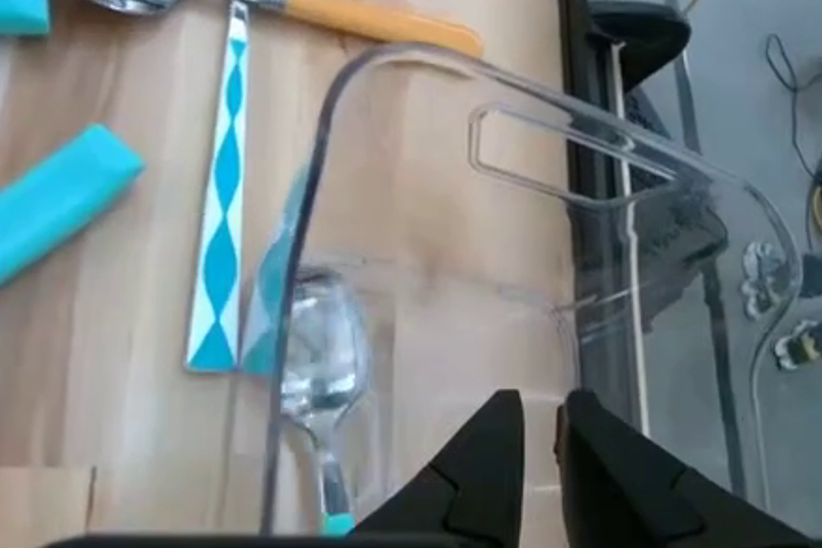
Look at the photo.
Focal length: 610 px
Question: Pulling a string tight with the slanting teal handle near 66,191 as the anchor and the orange handle near 385,23 as the far end, which way does it stretch in the image, right or left? Return JSON.
Answer: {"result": "right"}

Question: Would pushing the orange handle near 385,23 to the left, as seen from the camera, move it toward the slanting teal handle near 66,191? Return JSON.
Answer: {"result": "yes"}

